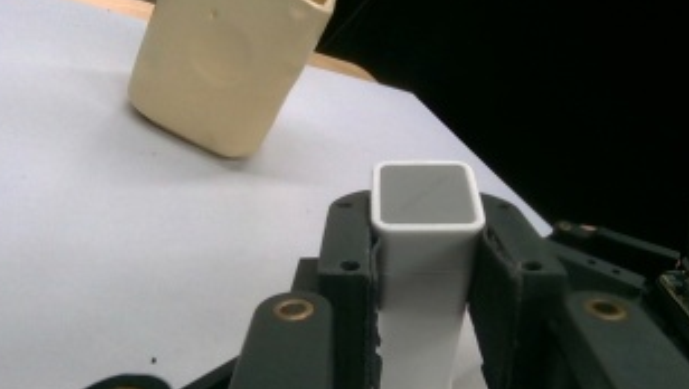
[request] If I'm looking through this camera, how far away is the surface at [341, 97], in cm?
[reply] It's about 49.7 cm away.
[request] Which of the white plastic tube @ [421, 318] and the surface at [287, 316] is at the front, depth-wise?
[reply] The surface at [287, 316] is nearer.
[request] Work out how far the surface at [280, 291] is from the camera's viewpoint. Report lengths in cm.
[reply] 23.5 cm, roughly.
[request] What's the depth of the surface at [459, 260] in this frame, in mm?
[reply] Close to 92 mm.
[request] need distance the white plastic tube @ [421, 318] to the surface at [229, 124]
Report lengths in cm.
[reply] My estimate is 20.5 cm.
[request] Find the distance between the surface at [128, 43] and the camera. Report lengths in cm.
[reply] Somewhere near 34.8 cm.
